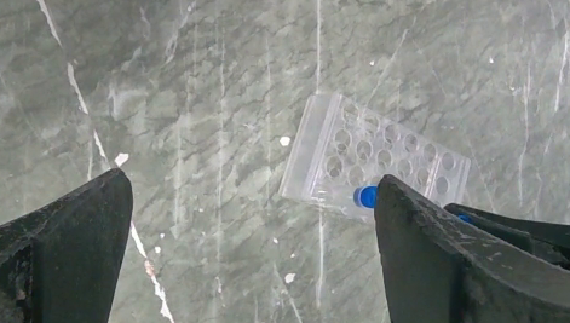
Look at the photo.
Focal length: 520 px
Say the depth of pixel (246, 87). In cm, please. 35.2 centimetres
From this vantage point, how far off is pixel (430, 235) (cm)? 9.9 centimetres
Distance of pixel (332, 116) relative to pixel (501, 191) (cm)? 19.1 centimetres
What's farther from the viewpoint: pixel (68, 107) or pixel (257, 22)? pixel (257, 22)
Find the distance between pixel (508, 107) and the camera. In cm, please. 47.8 centimetres
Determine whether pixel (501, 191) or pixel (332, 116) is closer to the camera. pixel (332, 116)
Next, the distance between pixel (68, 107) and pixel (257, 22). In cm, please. 13.7 centimetres
